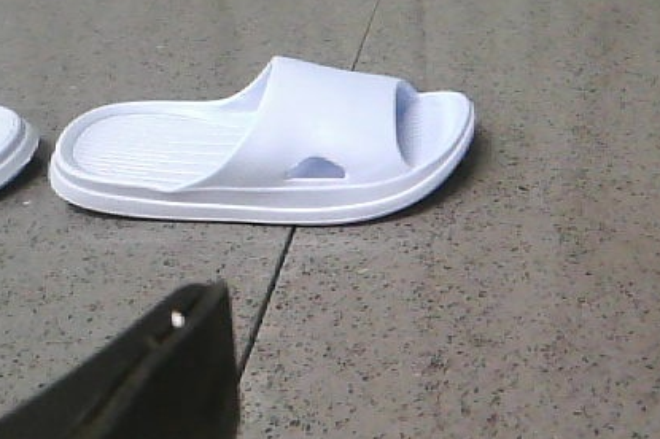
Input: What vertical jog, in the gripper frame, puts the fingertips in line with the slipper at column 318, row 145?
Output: Down by 0.088m.
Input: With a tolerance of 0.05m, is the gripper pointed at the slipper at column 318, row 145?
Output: No.
